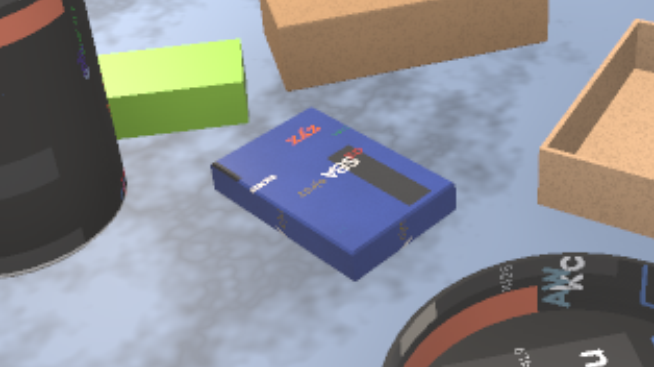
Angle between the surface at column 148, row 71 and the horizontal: 0 deg
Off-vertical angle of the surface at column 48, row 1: 0 deg
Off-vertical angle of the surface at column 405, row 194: 90 deg
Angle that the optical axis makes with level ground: 37 deg
